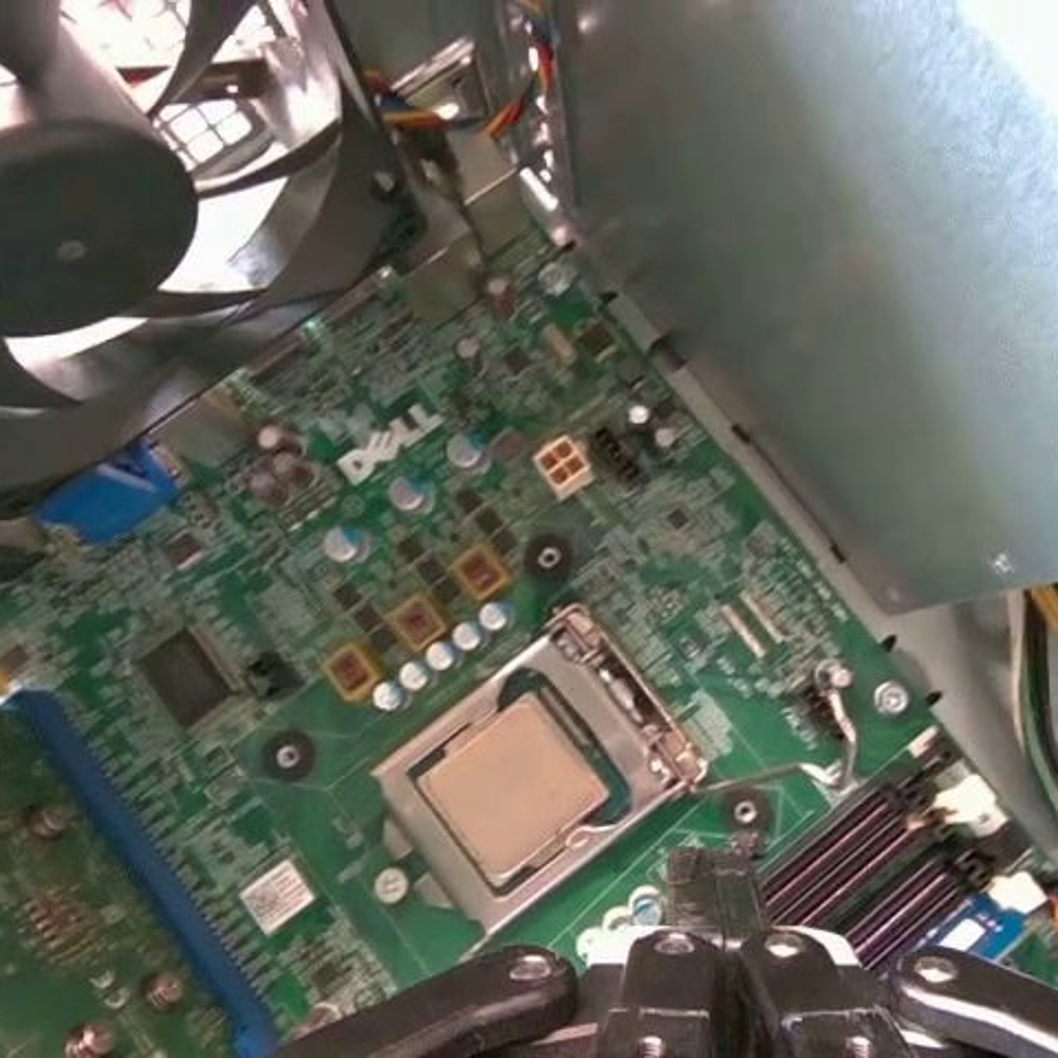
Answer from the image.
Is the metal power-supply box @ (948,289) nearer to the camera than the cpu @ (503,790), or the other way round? the metal power-supply box
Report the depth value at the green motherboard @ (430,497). approximately 8.3 inches
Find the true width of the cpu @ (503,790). approximately 1.3 inches
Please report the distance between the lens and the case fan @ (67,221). approximately 4.4 inches
